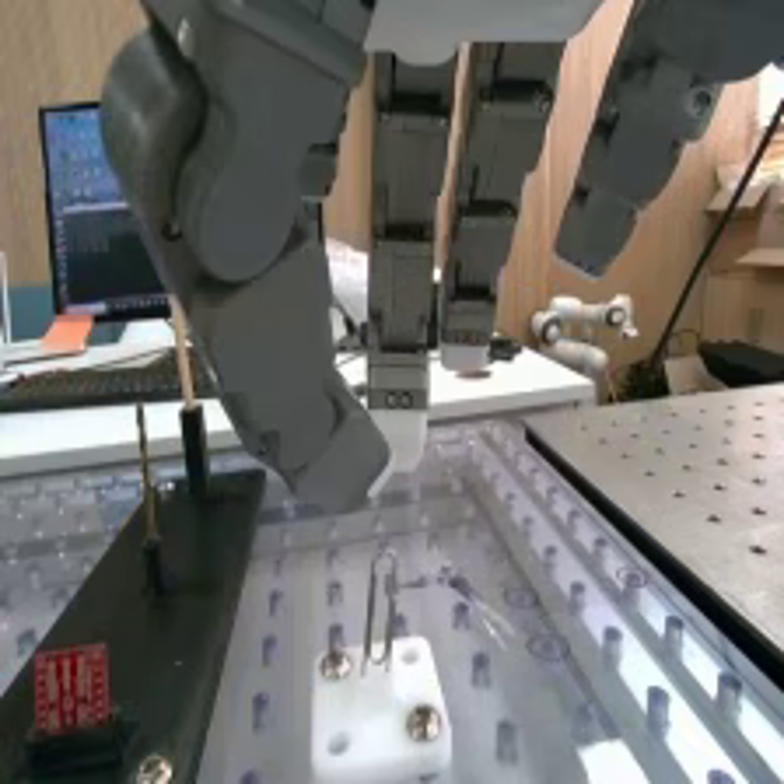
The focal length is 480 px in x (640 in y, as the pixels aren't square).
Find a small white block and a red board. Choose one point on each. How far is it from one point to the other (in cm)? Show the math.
Small white block: at (358, 736), depth ≈ 13.5 cm
Red board: at (71, 684), depth ≈ 13.7 cm
Difference across the image ≈ 8.3 cm
Depth difference = 13.7 - 13.5 = 0.2 cm
Straight-line distance = sqrt(difference across the image^2 + depth difference^2) = sqrt(8.3^2 + 0.2^2) = 8.3 cm
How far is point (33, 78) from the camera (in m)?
2.270
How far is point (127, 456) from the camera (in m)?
0.605
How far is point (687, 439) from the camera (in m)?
0.321
